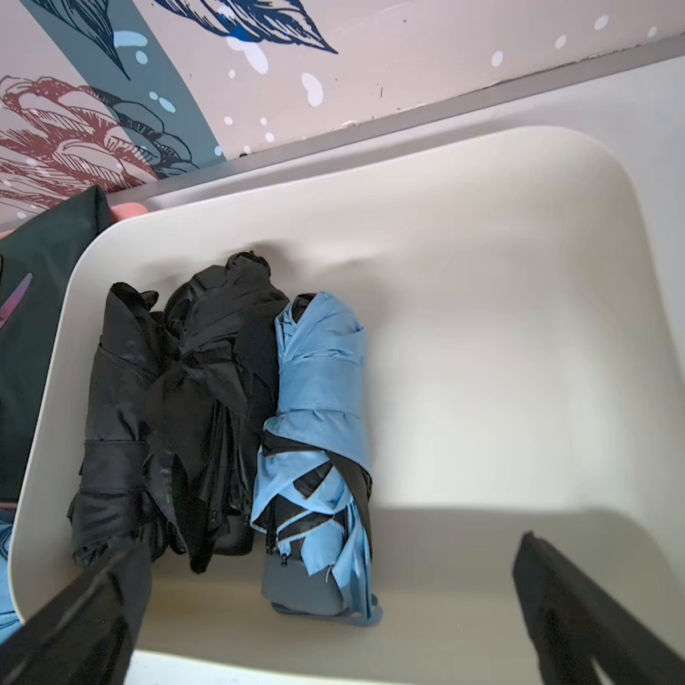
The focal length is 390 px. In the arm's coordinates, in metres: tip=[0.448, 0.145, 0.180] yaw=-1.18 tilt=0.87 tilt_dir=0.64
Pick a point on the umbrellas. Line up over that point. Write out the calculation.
Umbrellas: pixel (192, 385)
Where the gripper would land: (401, 522)
Offset right in the picture ≈ -0.114 m
Offset up in the picture ≈ 0.072 m
Picture right, in the arm's axes = (cos(yaw), sin(yaw)) = (cos(-1.18), sin(-1.18)) = (0.381, -0.925)
Picture up, in the arm's axes = (-sin(yaw), cos(yaw)) = (0.925, 0.381)
Move = offset right × picture right + offset up × picture up = -0.114 × (0.381, -0.925) + 0.072 × (0.925, 0.381) = (0.023, 0.133) m
Target = tip + move = (0.448, 0.145) + (0.023, 0.133) = (0.471, 0.278) m
Distance to move = √(0.023² + 0.133²) = 0.135 m
Lined up already (within 0.02 m)? 0.135 ≥ 0.02, so no
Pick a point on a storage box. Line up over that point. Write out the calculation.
Storage box: pixel (519, 225)
Where the gripper would land: (401, 522)
Offset right in the picture ≈ 0.094 m
Offset up in the picture ≈ 0.181 m
Picture right, in the arm's axes = (cos(yaw), sin(yaw)) = (cos(-1.18), sin(-1.18)) = (0.381, -0.925)
Picture up, in the arm's axes = (-sin(yaw), cos(yaw)) = (0.925, 0.381)
Move = offset right × picture right + offset up × picture up = 0.094 × (0.381, -0.925) + 0.181 × (0.925, 0.381) = (0.203, -0.018) m
Target = tip + move = (0.448, 0.145) + (0.203, -0.018) = (0.651, 0.127) m
Distance to move = √(0.203² + (-0.018)²) = 0.204 m
Lined up already (within 0.02 m)? 0.204 ≥ 0.02, so no
